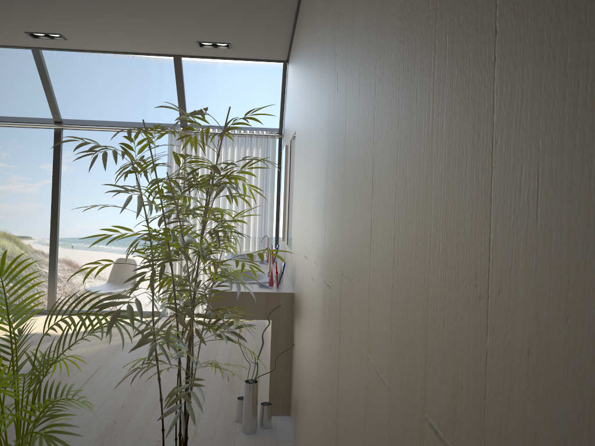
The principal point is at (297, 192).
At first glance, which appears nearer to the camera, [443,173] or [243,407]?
[443,173]

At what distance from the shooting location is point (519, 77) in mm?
466

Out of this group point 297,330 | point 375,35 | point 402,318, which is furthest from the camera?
point 297,330

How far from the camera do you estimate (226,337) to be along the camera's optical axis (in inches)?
77.7

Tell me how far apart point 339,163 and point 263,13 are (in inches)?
106

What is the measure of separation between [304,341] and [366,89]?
1562 millimetres

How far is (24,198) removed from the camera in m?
14.4

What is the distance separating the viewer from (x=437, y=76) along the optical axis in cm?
69

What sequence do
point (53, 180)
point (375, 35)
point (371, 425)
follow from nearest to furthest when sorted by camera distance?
point (371, 425), point (375, 35), point (53, 180)

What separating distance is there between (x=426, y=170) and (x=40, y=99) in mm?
15961

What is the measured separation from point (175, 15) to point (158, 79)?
12.4 metres

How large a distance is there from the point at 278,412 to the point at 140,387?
106 centimetres

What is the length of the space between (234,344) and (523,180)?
4587 mm

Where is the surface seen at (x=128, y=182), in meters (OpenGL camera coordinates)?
(-5.11, 0.31, -15.59)

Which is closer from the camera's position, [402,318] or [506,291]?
[506,291]

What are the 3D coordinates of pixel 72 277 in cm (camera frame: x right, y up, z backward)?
(-658, -251, -1503)

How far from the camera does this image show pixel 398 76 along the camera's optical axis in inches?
34.9

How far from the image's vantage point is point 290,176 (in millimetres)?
4103

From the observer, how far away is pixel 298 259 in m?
2.93

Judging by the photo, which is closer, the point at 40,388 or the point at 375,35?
the point at 375,35

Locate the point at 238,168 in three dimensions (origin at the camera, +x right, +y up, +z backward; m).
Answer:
(-0.65, 0.26, -5.69)

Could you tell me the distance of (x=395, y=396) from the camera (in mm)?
834

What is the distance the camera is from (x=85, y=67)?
15.2 meters
